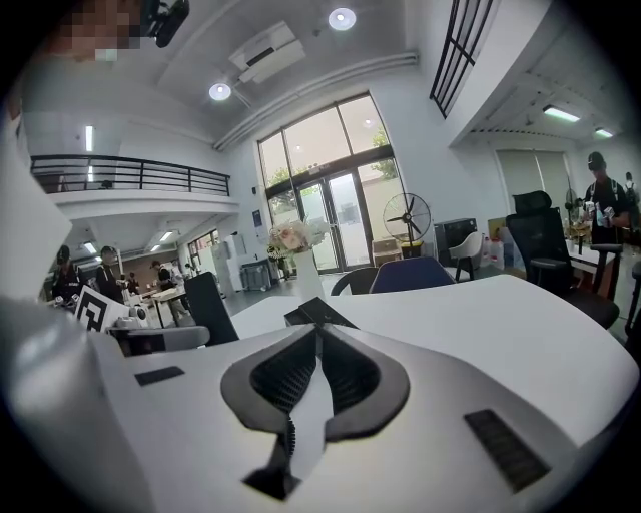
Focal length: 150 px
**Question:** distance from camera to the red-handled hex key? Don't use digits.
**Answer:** not in the image

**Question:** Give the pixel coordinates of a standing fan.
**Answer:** (405, 215)

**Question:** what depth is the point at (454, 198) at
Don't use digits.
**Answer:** eight feet

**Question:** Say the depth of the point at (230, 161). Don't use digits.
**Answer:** fourteen feet

